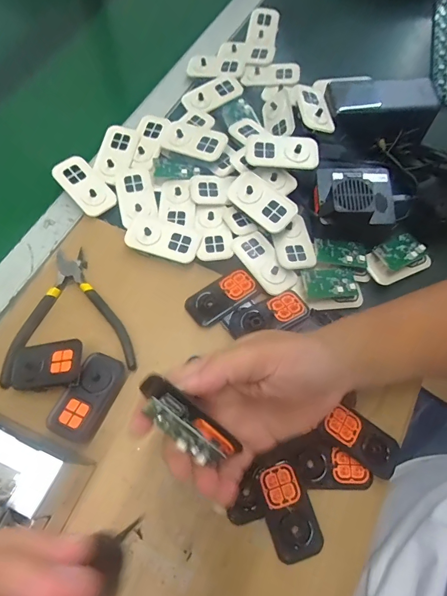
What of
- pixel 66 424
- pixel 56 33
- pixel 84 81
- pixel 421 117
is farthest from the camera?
pixel 84 81

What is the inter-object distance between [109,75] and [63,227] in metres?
0.86

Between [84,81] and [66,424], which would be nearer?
[66,424]

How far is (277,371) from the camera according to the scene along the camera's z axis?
0.745 ft

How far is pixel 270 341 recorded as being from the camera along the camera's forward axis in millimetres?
237

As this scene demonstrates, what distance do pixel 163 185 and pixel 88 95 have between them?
84.3 centimetres

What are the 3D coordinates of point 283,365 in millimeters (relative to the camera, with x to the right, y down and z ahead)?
(37, 42, 228)

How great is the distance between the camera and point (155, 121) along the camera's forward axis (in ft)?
1.55

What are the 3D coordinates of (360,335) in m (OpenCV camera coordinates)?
(0.104, 0.029, 0.281)

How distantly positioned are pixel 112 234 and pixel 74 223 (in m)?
0.05

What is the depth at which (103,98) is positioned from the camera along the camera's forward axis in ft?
3.67

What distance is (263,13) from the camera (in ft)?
1.85

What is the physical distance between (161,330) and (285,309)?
0.408ft

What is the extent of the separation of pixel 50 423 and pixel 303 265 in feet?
0.90

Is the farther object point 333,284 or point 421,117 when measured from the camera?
point 421,117

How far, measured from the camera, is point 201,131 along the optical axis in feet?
1.46

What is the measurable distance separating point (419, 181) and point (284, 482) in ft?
1.16

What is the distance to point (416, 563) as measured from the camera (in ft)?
0.95

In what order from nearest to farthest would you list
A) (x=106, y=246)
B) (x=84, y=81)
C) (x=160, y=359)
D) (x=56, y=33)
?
(x=160, y=359), (x=106, y=246), (x=56, y=33), (x=84, y=81)

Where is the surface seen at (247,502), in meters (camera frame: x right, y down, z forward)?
(0.020, 0.172, 0.304)

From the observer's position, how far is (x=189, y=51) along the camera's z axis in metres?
0.98

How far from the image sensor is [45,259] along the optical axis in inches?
16.15
